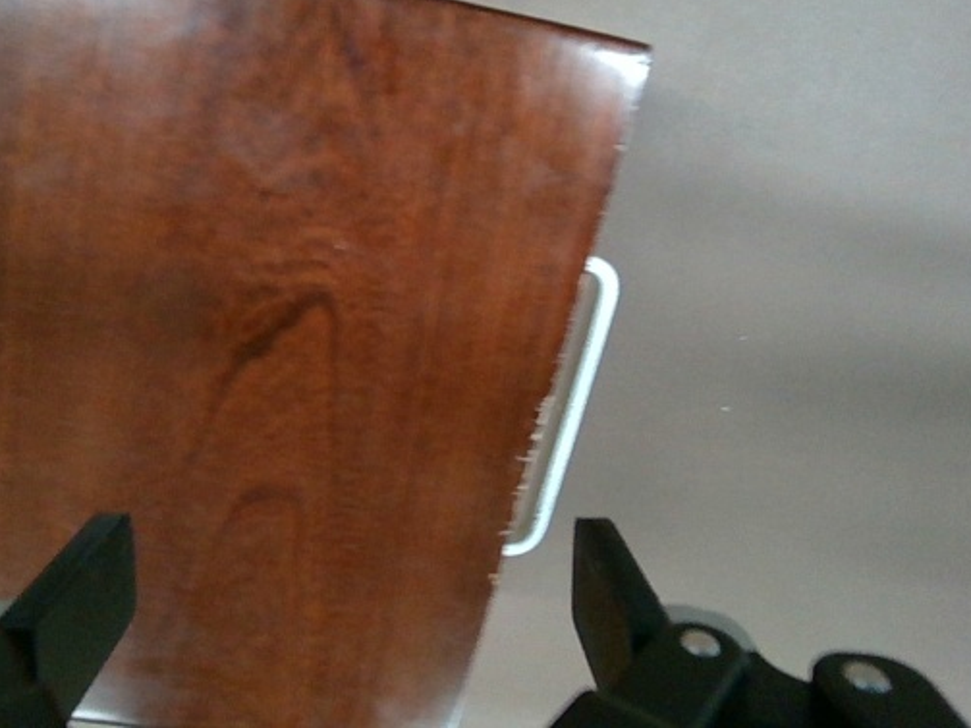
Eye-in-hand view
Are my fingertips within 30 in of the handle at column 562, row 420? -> yes
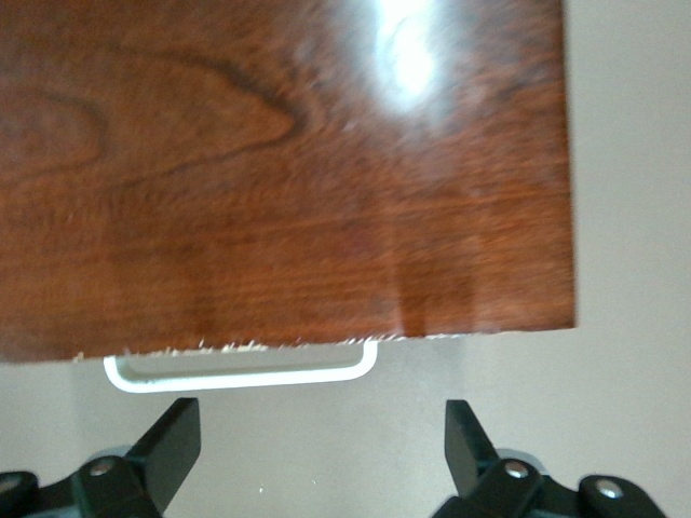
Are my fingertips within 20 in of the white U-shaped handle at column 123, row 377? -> yes
